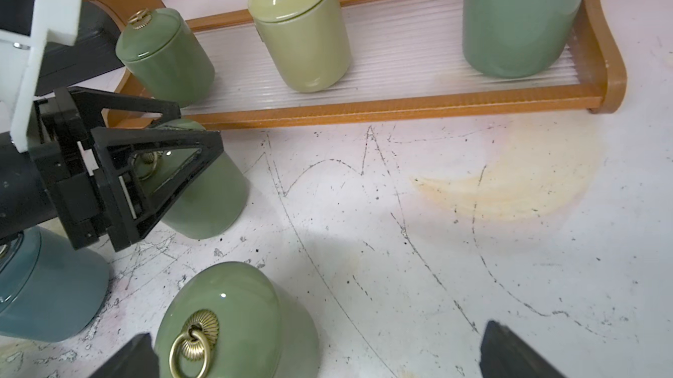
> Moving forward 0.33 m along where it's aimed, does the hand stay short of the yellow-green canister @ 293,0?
No
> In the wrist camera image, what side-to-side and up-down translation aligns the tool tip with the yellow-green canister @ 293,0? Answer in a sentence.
To line the gripper up with the yellow-green canister @ 293,0, it should move 0.022 m to the left and 0.071 m up.
